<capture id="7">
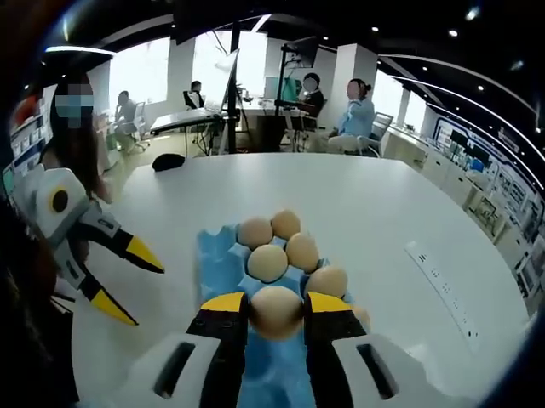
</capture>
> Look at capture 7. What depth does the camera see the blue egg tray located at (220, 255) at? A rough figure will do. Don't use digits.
Twenty centimetres.
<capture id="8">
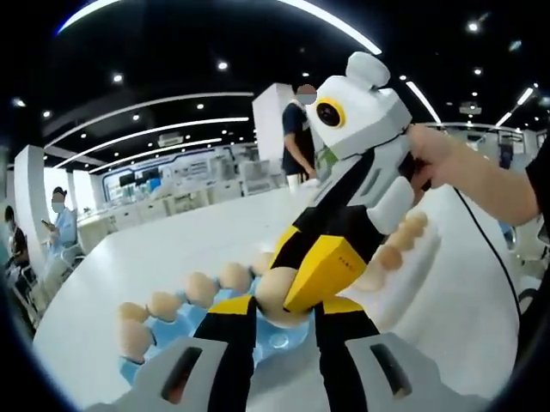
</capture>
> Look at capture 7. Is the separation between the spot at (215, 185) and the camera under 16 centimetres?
No.
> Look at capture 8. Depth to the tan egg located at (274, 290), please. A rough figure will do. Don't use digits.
Ten centimetres.
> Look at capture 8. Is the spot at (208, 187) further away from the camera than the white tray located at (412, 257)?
Yes.
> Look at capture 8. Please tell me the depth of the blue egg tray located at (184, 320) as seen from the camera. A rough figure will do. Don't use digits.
Fourteen centimetres.
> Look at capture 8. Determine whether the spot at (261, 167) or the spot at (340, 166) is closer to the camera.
The spot at (340, 166).
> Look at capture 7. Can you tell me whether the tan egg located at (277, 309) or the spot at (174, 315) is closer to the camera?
The tan egg located at (277, 309).
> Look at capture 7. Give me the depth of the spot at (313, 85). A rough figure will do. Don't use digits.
Two hundred centimetres.
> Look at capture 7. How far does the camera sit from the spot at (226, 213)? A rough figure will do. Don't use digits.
Thirty centimetres.
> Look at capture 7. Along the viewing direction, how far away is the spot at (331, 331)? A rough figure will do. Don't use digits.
Six centimetres.
